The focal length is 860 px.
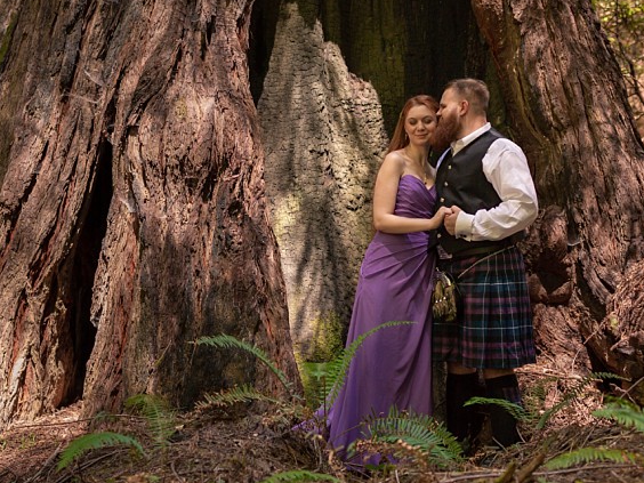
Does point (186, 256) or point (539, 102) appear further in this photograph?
point (539, 102)

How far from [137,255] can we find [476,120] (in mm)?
2057

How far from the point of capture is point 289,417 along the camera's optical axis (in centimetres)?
417

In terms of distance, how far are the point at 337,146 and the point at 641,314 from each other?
2213 millimetres

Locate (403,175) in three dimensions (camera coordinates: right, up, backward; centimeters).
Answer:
(47, 38, -502)

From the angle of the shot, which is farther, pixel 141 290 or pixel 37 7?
pixel 37 7

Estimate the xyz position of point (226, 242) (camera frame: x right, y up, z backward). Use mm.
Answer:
(-523, -6, -4681)

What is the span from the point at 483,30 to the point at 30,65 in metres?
2.92

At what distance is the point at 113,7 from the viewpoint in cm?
532

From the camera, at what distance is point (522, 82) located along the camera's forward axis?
5.55 metres

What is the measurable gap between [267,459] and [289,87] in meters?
2.95

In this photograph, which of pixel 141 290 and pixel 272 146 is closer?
pixel 141 290

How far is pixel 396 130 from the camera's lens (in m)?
5.14

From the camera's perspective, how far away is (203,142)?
15.7ft

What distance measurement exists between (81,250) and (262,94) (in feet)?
5.63

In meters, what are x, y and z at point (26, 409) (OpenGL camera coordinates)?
(-1.75, -1.00, -4.99)

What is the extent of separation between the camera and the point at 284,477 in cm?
338

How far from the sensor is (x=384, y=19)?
614cm

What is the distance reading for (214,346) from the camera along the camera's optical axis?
177 inches

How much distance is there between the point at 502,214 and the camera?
4633mm

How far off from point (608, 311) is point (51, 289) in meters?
3.37
